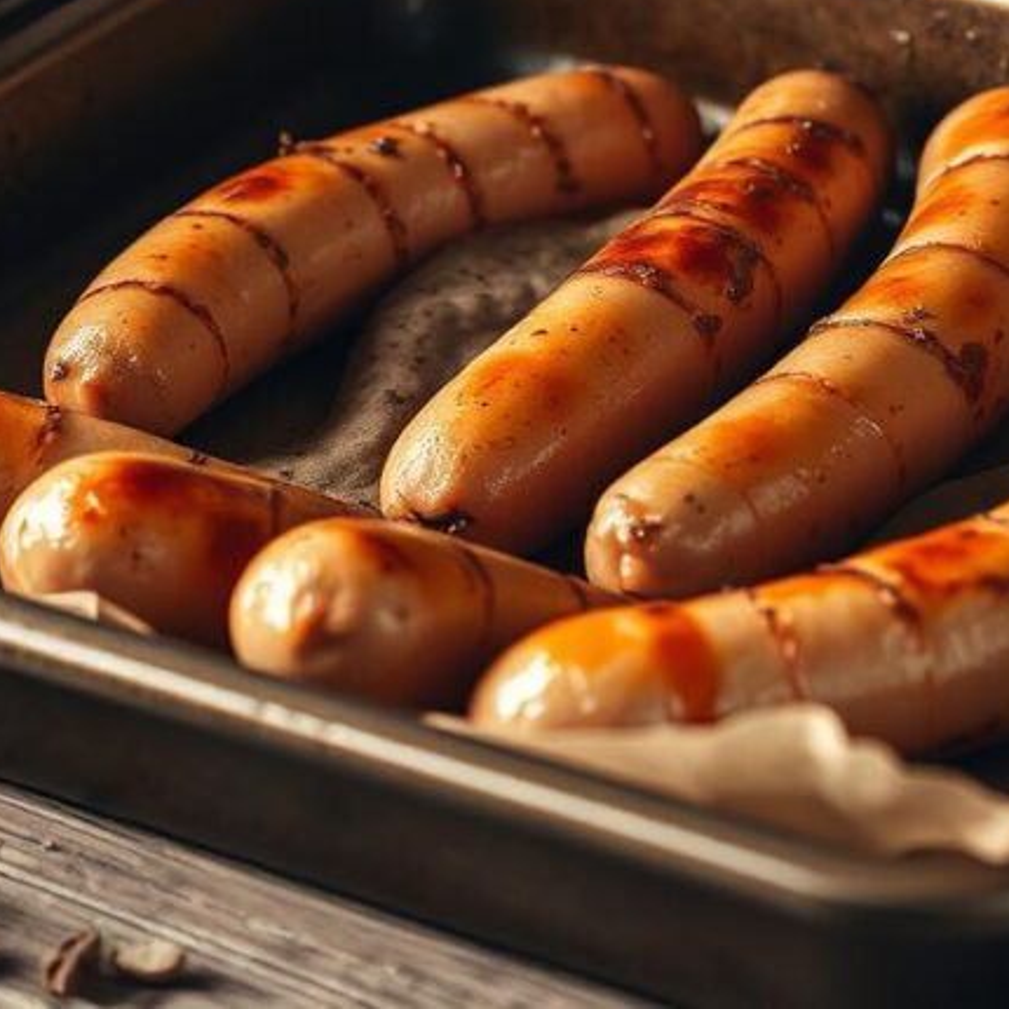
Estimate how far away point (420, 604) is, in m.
1.059
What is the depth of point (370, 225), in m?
1.210
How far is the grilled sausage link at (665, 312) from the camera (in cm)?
116.3
